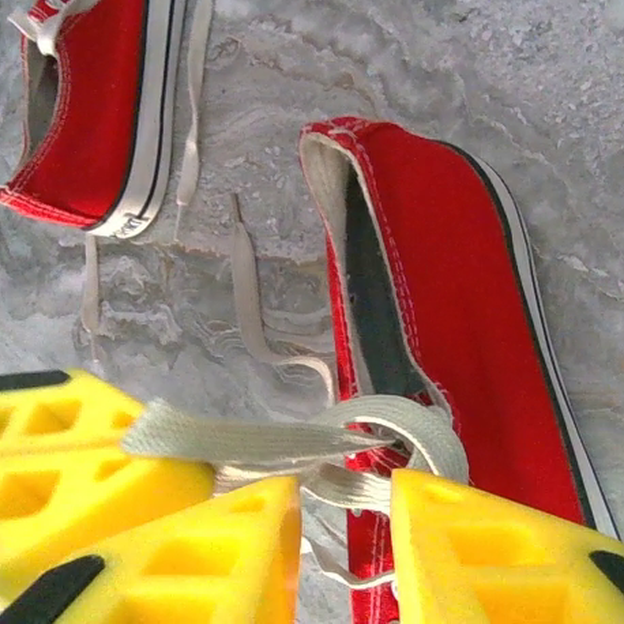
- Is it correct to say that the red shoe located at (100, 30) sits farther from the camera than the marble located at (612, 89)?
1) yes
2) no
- 1
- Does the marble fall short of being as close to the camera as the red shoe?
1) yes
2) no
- 2
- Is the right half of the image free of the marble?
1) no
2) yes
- 1
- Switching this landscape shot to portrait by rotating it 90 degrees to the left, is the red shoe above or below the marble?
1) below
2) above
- 1
